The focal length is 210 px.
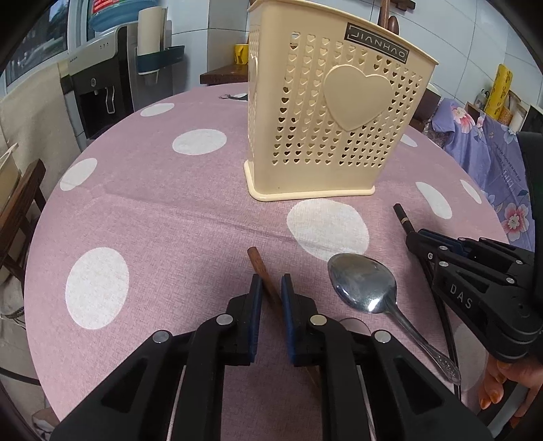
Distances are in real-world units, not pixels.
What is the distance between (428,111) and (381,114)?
61.8cm

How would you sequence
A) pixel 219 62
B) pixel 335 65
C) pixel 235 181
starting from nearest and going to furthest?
1. pixel 335 65
2. pixel 235 181
3. pixel 219 62

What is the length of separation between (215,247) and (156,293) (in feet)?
0.173

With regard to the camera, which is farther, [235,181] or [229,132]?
[229,132]

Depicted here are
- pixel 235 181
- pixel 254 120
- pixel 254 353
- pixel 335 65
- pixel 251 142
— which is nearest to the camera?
pixel 254 353

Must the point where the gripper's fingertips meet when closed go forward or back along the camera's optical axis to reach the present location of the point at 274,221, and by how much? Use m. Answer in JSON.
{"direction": "forward", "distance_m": 0.032}

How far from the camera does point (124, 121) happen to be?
10.85 inches

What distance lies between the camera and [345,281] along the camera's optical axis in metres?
0.129

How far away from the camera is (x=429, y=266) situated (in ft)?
0.460

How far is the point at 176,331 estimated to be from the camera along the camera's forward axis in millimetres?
103

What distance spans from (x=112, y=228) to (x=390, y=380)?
0.663 ft

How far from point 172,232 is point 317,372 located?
0.453 ft

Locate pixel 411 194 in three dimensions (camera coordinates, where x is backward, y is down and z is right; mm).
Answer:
(-212, -41, 171)

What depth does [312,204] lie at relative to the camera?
0.179m

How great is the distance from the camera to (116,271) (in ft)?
0.392

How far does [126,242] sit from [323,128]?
0.560 ft

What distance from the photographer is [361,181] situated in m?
0.183

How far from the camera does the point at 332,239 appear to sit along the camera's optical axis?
0.514ft

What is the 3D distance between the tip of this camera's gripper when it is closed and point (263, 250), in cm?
2.5

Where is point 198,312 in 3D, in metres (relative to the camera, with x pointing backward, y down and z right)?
(-0.113, 0.051, -0.044)

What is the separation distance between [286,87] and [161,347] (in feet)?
0.452

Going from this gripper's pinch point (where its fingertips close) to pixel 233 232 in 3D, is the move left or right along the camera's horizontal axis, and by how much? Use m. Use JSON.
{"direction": "left", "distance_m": 0.028}

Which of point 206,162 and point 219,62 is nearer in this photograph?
point 206,162

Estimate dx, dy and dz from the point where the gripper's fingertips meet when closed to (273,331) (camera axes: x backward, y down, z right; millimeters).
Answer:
(19, 26, 1)

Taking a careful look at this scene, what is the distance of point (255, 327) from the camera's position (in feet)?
0.236

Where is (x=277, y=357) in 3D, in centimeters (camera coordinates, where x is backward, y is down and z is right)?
(-10.2, 7.3, 0.3)

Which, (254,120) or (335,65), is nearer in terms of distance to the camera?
(335,65)
